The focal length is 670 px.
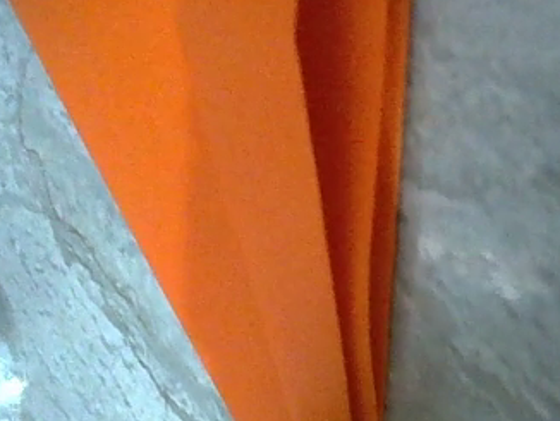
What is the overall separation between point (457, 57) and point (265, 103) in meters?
0.023

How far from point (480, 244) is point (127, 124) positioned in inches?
2.23

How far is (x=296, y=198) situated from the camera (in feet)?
0.255

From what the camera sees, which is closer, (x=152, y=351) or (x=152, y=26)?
(x=152, y=26)

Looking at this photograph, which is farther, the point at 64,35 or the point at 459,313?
the point at 64,35

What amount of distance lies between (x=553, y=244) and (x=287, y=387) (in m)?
0.040

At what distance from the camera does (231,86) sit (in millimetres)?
81

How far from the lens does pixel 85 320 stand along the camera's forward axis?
130 mm

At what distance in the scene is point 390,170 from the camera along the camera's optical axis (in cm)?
7.1

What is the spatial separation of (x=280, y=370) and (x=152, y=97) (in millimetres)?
42

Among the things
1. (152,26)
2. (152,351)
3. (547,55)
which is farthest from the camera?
(152,351)

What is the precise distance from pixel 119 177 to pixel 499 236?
63 mm

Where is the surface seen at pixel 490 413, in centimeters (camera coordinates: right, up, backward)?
(2.2, -2.1, -7.0)

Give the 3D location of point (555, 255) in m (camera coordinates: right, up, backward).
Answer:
(0.025, -0.004, -0.062)

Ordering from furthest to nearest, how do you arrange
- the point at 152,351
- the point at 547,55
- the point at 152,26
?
the point at 152,351, the point at 152,26, the point at 547,55

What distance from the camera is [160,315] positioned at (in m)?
0.111

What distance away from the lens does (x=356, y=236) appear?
0.240ft

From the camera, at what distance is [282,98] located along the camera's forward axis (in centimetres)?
7.6

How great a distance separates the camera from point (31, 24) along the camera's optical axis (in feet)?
0.378

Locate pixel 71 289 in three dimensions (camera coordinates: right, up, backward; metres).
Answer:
(-0.041, -0.016, -0.131)

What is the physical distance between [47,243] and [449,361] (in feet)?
0.297

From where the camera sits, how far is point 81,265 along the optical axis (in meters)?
0.126

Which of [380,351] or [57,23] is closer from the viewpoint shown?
[380,351]
